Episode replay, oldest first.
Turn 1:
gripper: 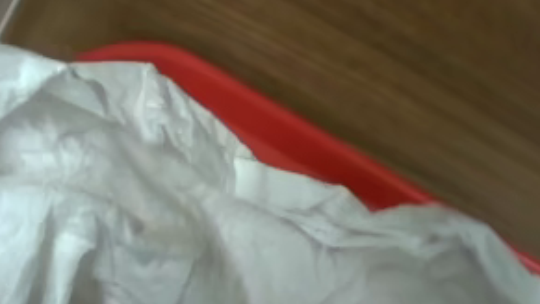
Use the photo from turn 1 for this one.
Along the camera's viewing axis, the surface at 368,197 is 27 cm out.
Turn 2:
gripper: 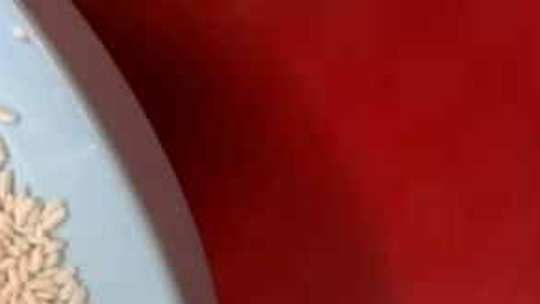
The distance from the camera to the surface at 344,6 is 12 cm.
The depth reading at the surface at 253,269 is 14 cm.
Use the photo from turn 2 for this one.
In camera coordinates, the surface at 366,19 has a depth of 11 cm.
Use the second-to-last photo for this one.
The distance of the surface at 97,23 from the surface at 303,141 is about 10 cm.
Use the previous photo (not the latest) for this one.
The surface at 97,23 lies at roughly 24 cm from the camera.
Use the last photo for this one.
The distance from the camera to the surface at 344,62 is 12 cm.
